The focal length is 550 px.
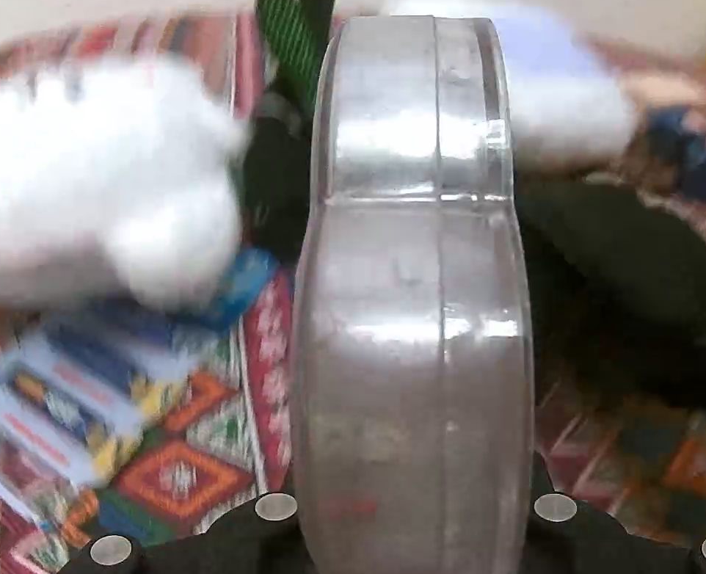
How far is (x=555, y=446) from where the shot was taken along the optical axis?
0.199m

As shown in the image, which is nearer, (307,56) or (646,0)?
(307,56)

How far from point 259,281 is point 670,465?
200mm

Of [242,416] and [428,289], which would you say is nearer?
[428,289]

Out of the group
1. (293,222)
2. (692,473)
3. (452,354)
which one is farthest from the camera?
(293,222)

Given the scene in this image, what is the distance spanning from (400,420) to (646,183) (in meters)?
0.376

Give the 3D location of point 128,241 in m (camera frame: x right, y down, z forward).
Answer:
(-0.078, -0.015, 0.179)

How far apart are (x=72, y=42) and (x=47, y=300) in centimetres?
40.7

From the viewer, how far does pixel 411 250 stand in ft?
0.204

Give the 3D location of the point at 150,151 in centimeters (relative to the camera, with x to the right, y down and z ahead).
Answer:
(-7.3, -4.7, 18.4)

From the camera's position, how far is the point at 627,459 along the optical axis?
0.197 metres

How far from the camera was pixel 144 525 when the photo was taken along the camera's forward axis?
171 millimetres

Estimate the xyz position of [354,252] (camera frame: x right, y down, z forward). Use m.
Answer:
(0.000, -0.004, 0.063)

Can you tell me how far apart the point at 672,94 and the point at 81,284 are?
48.7 cm

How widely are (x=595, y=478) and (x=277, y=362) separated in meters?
0.135

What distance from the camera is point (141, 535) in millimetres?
169

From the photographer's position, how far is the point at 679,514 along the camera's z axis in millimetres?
180

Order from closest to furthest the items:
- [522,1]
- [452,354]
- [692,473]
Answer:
1. [452,354]
2. [692,473]
3. [522,1]

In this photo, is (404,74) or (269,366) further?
(269,366)

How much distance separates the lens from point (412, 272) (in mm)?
61

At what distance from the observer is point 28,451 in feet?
0.595

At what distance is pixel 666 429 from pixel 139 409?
219mm

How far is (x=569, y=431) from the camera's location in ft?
0.670
